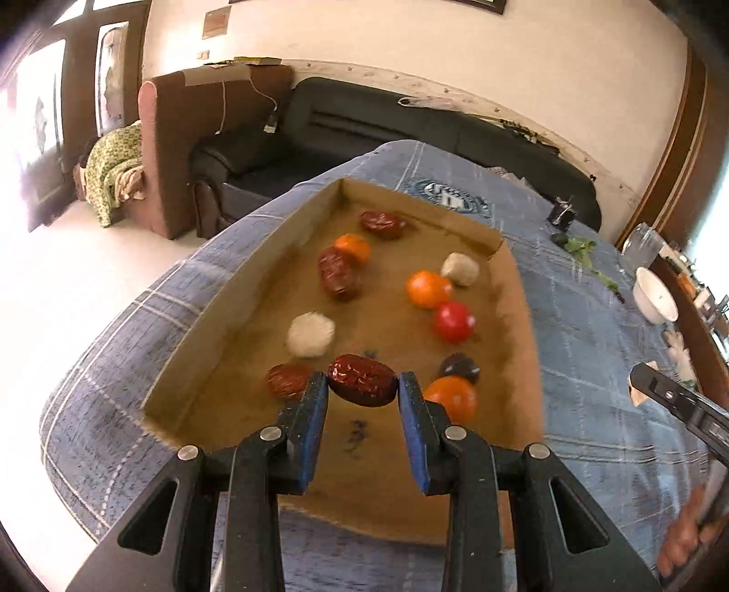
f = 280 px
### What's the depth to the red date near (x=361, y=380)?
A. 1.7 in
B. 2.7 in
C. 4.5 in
C.

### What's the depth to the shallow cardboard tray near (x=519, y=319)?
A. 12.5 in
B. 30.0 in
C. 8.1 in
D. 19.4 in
C.

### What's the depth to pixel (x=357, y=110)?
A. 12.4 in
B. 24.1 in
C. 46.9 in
C.

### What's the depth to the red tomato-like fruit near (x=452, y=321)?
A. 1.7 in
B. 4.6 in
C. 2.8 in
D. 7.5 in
D.

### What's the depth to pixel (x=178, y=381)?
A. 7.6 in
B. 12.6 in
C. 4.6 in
C.

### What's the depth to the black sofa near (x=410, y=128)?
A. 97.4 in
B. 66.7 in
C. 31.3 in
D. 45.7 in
D.

